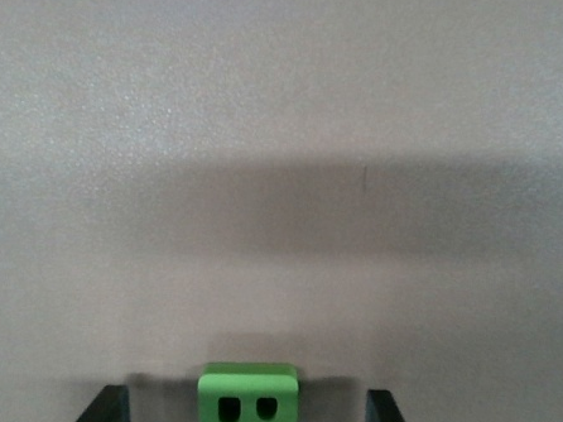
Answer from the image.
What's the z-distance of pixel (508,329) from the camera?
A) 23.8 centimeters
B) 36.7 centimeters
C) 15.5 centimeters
C
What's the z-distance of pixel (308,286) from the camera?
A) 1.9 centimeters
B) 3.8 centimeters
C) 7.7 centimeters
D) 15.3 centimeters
D
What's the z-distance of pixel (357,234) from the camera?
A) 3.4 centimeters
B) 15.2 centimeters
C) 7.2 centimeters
B
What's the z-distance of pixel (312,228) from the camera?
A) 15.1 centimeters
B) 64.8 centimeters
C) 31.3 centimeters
A
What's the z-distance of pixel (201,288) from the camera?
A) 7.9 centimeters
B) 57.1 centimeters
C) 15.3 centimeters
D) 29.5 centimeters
C
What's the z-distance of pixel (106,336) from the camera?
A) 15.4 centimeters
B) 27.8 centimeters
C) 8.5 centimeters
A
